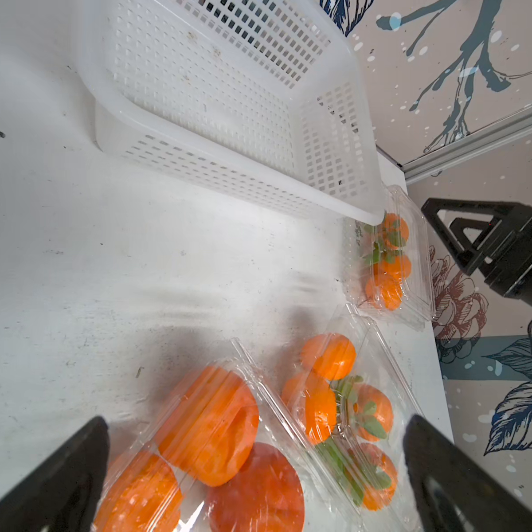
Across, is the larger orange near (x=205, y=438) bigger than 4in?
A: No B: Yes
A
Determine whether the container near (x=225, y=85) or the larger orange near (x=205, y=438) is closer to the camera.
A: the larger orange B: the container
A
